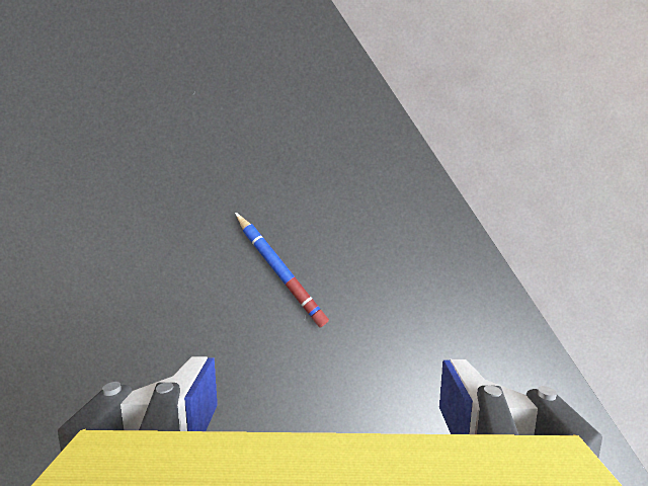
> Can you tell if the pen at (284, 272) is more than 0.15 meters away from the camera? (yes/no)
Yes
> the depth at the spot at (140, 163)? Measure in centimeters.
Around 31.8 centimeters
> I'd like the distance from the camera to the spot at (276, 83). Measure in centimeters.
Around 37.7 centimeters
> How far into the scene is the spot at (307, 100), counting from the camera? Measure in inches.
Around 14.8 inches
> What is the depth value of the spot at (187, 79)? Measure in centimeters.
Around 35.9 centimeters
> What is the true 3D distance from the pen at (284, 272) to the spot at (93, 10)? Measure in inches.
Around 12.3 inches
